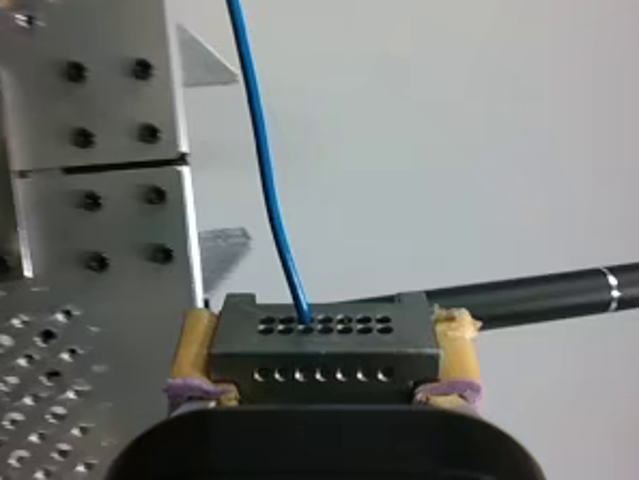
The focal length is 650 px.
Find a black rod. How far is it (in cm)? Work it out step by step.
Position in the image: (508, 302)
Opposite edges: (598, 267), (604, 310)
Apparent size = √((604 − 598)² + (310 − 267)²) = 43 px
True size ≈ 2.7 cm
Depth = focal length × true size / apparent size = 650 × 2.7 / 43 = 40.8 cm
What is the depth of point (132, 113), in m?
0.308
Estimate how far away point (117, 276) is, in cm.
31.5
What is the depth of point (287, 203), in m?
0.365
